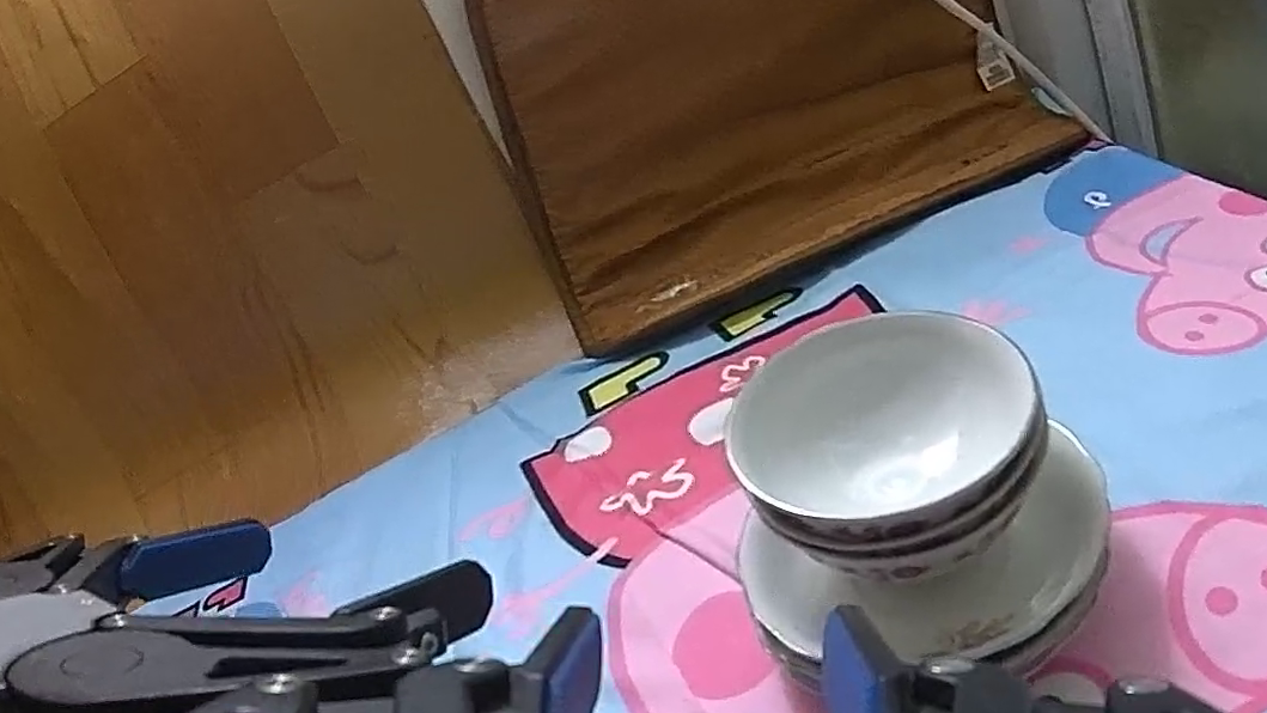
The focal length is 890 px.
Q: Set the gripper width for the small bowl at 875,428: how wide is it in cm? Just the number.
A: 9.2
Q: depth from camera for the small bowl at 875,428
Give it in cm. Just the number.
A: 26.5
